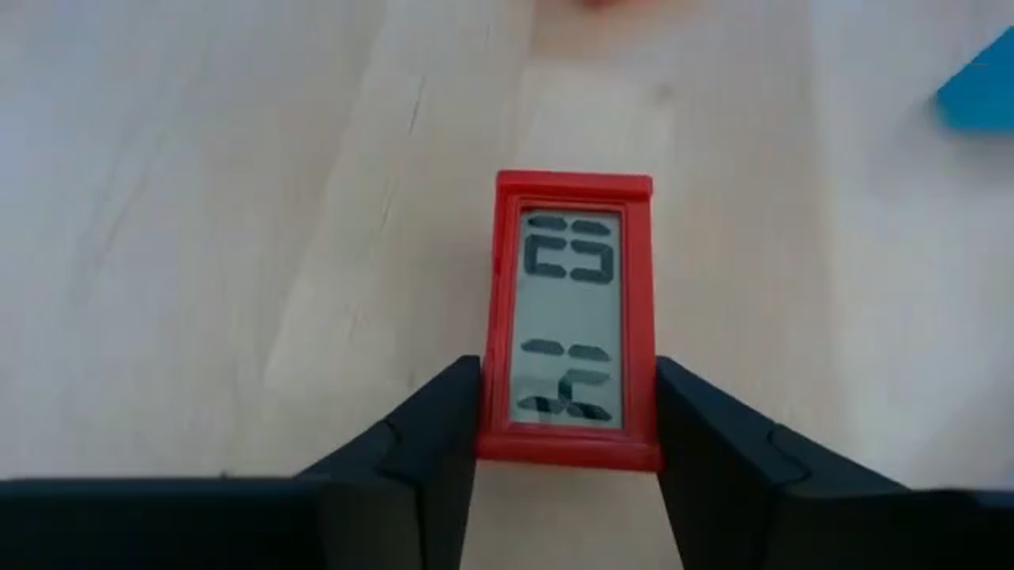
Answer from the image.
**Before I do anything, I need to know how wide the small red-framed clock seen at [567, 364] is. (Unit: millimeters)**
32 mm

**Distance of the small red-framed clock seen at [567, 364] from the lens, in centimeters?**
It's 9.7 cm away.

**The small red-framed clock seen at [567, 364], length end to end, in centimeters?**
Around 5.8 cm long.

